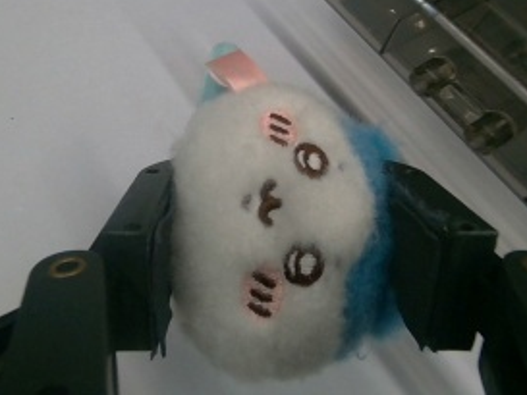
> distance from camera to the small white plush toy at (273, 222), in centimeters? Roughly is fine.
Roughly 7 centimeters.
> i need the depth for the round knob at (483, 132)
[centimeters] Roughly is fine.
Roughly 13 centimeters from the viewpoint.
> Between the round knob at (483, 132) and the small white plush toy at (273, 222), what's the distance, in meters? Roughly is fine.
Straight line: 0.09 meters.
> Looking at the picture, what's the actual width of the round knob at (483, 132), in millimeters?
15 millimeters, roughly.
